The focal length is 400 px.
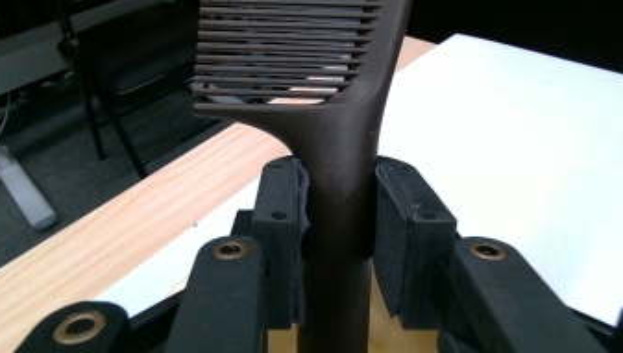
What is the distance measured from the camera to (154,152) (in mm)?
1385

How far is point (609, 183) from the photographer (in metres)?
0.295

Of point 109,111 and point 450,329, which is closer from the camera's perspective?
point 450,329

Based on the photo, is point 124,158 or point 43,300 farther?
point 124,158

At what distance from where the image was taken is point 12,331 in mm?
254

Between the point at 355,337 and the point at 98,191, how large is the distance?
136.7 centimetres

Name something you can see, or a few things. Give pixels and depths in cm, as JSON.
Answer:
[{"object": "dark brown comb", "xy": [337, 135], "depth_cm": 9.8}]

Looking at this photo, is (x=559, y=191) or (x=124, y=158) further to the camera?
(x=124, y=158)

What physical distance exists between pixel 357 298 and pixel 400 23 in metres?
0.071

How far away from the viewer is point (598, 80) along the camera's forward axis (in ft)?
1.315

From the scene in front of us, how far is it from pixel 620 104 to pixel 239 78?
1.321ft

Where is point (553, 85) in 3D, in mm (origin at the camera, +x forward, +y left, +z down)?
(396, -238, -89)

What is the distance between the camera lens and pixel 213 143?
1.261 feet

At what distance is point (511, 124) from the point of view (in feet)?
1.156

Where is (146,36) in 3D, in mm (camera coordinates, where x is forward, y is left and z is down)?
(1087, 443, -378)

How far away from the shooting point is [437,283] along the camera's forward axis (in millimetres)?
80

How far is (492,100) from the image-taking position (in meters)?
0.380

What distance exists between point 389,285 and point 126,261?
253mm
